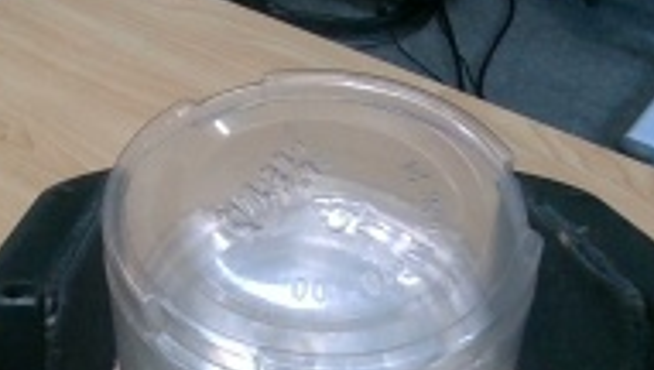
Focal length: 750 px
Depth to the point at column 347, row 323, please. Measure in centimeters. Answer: 7.9 cm
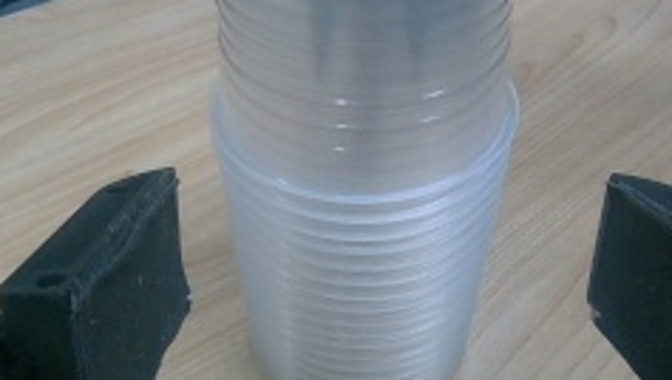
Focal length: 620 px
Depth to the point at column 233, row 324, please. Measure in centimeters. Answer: 20.8 cm
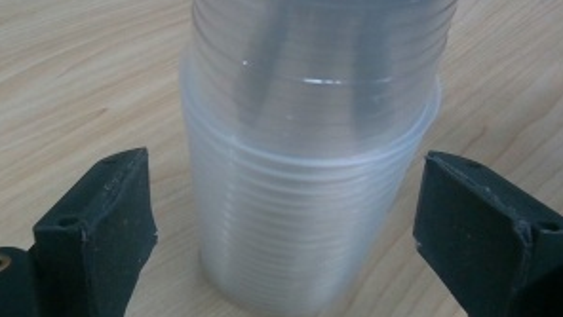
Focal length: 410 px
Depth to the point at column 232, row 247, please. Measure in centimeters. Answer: 14.2 cm
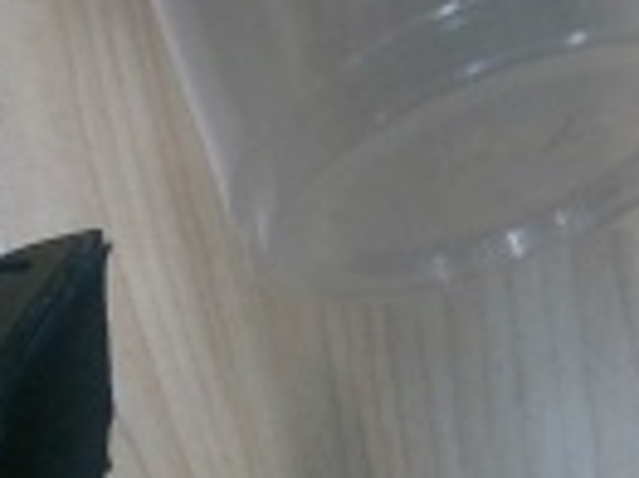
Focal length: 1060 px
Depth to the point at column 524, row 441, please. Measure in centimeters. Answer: 22.7 cm
